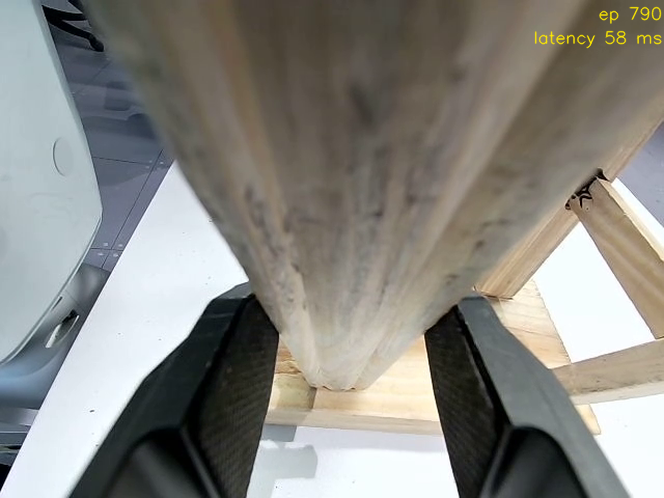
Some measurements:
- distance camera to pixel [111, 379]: 8.1 in.
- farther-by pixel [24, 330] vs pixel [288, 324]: 3.7 in.
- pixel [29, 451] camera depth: 6.8 in.
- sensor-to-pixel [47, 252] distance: 7.1 in.
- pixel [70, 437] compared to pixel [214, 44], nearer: Pixel [214, 44].
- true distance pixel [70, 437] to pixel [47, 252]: 4.3 in.
